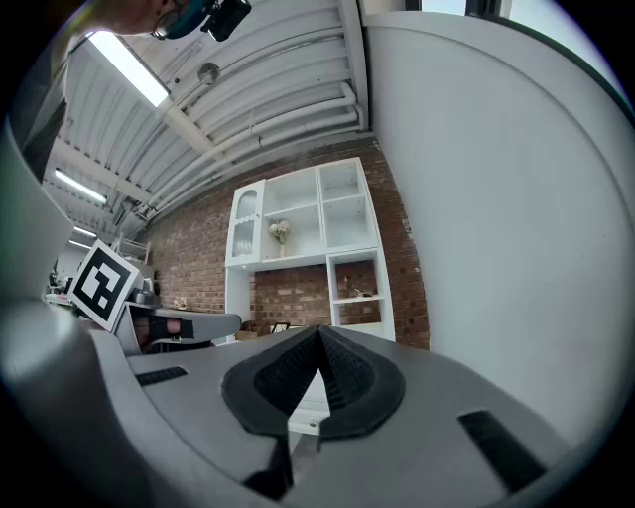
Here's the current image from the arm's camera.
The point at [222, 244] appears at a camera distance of 145.3 cm.
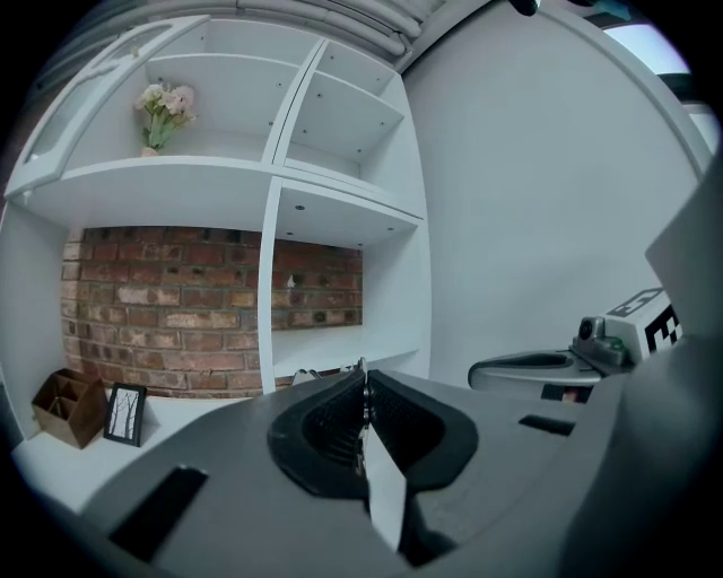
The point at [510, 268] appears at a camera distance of 43.3 cm.
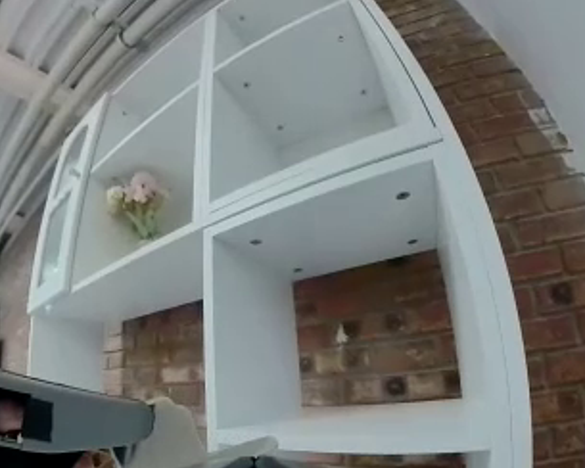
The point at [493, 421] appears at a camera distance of 16.0 cm.
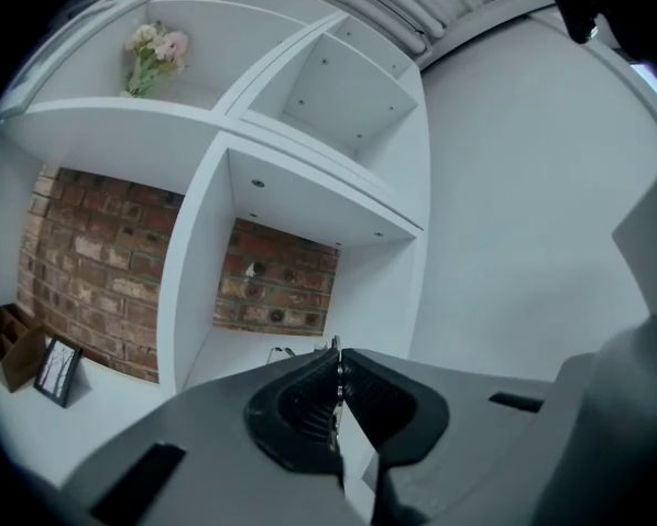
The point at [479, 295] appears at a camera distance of 37.1 cm.
